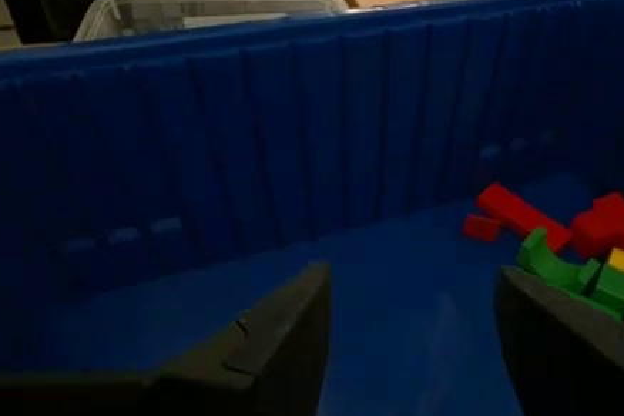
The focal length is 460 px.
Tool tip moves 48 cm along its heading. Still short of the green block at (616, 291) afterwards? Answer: no
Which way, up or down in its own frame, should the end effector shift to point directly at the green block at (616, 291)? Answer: down
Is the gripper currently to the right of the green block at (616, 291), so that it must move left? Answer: no
